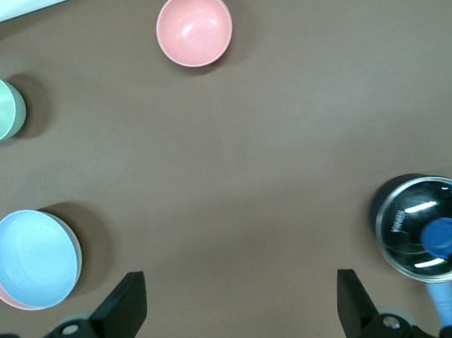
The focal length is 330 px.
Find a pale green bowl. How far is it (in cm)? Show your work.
Location: (7, 102)
Edges: (9, 84), (9, 137)
Apparent span = 137 - 84 = 53 px
Physical span: about 10.4 cm
Depth = focal length * physical span / apparent span = 330 * 10.4 / 53 = 64.8 cm
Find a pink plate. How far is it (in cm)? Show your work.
Location: (195, 18)
Edges: (156, 28), (232, 28)
Apparent span = 232 - 156 = 76 px
Physical span: about 14.1 cm
Depth = focal length * physical span / apparent span = 330 * 14.1 / 76 = 61.2 cm
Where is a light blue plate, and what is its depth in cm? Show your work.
Location: (36, 249)
Edges: (36, 211), (36, 307)
Apparent span = 307 - 211 = 96 px
Physical span: about 18.5 cm
Depth = focal length * physical span / apparent span = 330 * 18.5 / 96 = 63.6 cm
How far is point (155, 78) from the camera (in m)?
0.640
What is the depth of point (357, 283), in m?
0.132
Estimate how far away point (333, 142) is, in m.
0.607
